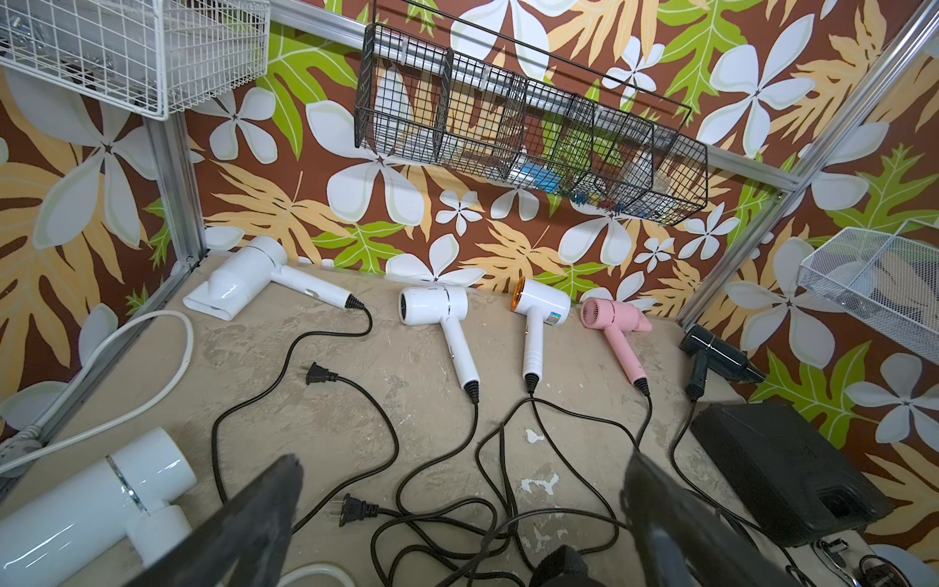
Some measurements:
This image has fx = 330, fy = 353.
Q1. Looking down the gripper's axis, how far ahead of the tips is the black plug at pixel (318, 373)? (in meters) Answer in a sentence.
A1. The axial distance from the jaws to the black plug at pixel (318, 373) is 0.302 m.

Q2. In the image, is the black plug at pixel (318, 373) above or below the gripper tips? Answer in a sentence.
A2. The black plug at pixel (318, 373) appears above the gripper tips in the image.

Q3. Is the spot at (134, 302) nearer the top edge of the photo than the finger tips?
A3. Yes.

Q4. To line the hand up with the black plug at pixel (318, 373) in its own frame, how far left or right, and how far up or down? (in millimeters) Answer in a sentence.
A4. It's 209 mm to the left and 222 mm down in the gripper's frame.

